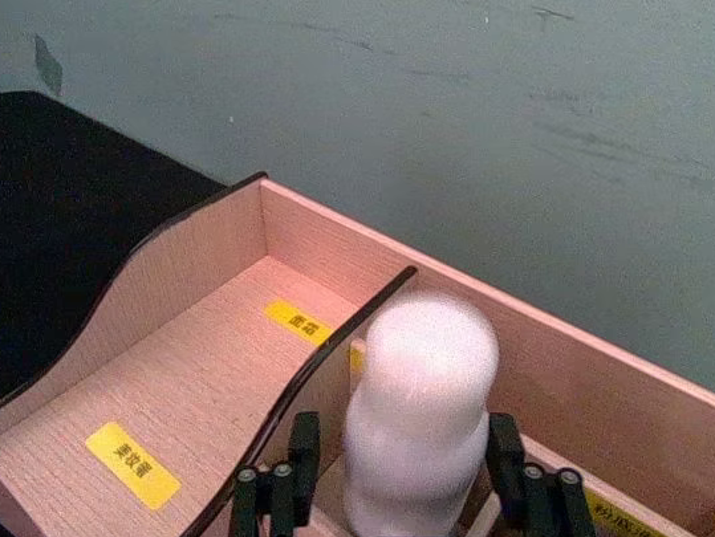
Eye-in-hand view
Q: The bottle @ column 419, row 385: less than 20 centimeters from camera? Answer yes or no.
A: Yes
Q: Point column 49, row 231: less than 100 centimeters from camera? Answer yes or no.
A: Yes
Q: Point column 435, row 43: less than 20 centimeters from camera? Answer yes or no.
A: No
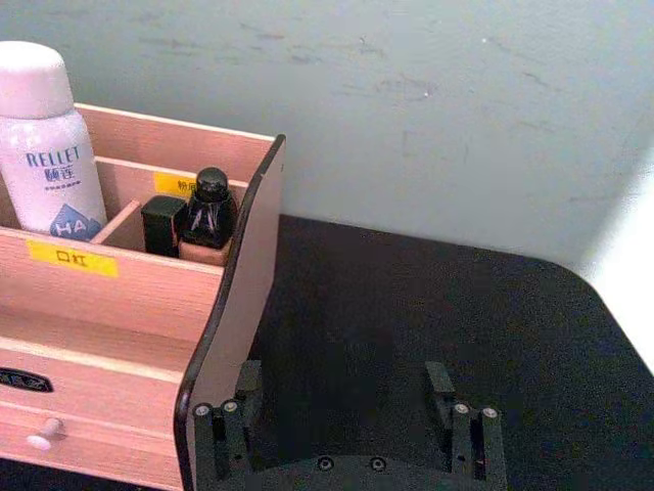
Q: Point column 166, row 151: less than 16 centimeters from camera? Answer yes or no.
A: No
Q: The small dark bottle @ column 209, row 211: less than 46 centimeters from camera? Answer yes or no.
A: Yes
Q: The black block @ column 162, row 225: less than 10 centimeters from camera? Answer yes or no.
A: No
